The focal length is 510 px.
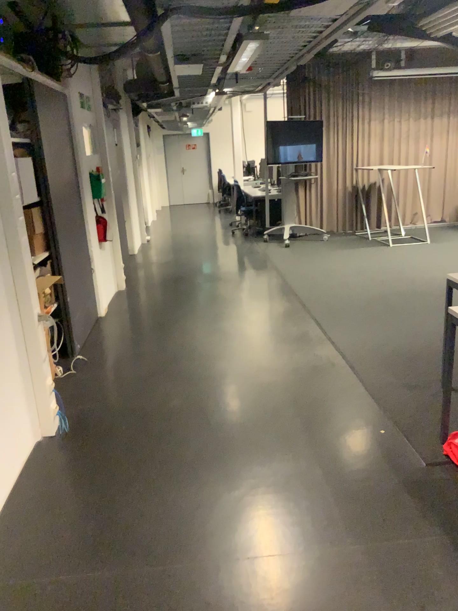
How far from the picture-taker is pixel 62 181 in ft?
12.9

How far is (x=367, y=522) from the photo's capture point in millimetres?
2094

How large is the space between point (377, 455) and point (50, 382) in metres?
1.81

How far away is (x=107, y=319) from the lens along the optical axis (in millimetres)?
4793

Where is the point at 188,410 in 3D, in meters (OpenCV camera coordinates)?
(-0.24, 0.68, 3.09)

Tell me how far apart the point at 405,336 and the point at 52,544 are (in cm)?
297

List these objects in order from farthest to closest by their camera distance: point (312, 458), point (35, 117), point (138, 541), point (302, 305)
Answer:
1. point (302, 305)
2. point (35, 117)
3. point (312, 458)
4. point (138, 541)

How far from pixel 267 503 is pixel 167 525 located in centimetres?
44

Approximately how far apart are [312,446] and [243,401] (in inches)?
25.1

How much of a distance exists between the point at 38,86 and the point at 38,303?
1739mm

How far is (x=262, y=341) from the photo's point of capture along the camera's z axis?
13.5 feet

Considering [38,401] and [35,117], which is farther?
[35,117]

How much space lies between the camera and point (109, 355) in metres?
3.97

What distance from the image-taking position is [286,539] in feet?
6.68

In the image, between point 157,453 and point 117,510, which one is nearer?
point 117,510

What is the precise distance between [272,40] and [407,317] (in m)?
2.54

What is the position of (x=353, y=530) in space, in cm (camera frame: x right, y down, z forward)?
(51, 94, 206)

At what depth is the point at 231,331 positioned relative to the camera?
4.35 meters

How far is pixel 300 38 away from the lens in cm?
326

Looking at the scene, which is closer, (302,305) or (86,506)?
(86,506)

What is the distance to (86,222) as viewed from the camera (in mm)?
4801

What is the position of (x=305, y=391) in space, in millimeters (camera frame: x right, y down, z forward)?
(493, 590, 3242)

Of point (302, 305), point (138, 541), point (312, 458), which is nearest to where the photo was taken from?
point (138, 541)
